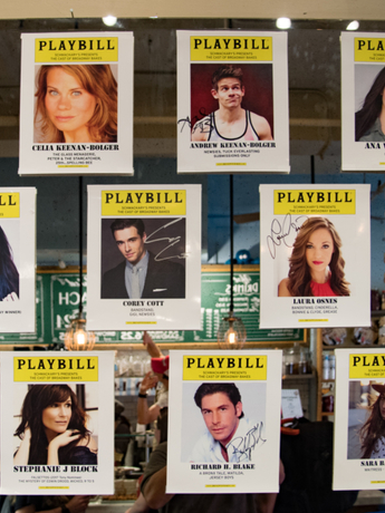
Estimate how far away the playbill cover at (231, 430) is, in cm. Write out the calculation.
Edges: (224, 349), (224, 492)
Real size ≈ 34.0 cm
Size in the image = 492 - 349 = 143 px
Focal length ≈ 660 px
Distance from the camera = focal length * real size / size in the image = 660 * 34.0 / 143 = 156.9 cm
